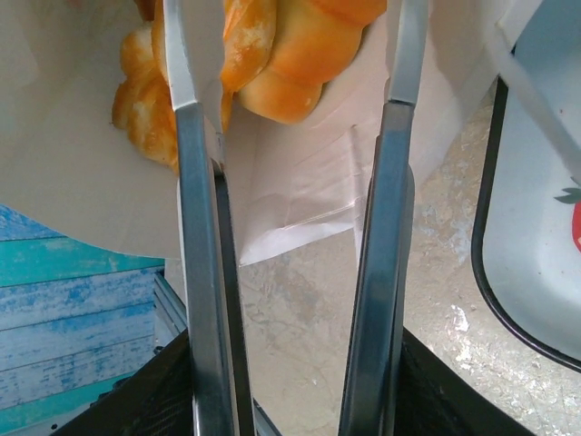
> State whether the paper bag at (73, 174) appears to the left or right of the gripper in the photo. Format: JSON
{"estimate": "left"}
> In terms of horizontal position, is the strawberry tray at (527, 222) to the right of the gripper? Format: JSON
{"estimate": true}
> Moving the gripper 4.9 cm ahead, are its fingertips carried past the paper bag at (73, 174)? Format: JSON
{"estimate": false}
